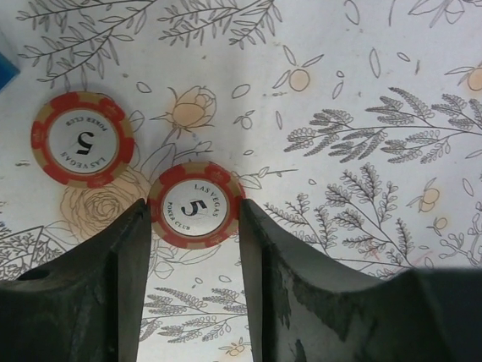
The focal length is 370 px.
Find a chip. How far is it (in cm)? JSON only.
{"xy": [82, 134], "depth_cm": 14.4}
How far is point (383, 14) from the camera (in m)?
0.151
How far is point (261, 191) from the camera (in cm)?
16.9
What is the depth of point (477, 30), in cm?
16.0
